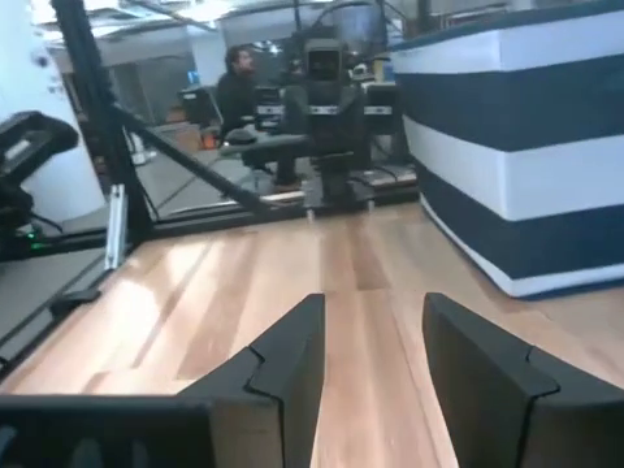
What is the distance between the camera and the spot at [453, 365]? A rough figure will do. 8 centimetres
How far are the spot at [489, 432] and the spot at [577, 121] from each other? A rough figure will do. 36 centimetres
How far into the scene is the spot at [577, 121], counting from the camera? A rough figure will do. 34 centimetres
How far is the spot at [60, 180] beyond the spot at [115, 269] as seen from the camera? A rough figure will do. 319 centimetres
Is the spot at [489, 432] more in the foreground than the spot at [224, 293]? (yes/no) Yes
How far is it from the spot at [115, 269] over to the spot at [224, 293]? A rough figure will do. 24 centimetres
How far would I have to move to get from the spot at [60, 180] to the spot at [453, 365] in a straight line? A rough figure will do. 444 centimetres
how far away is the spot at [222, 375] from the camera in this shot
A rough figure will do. 6 centimetres
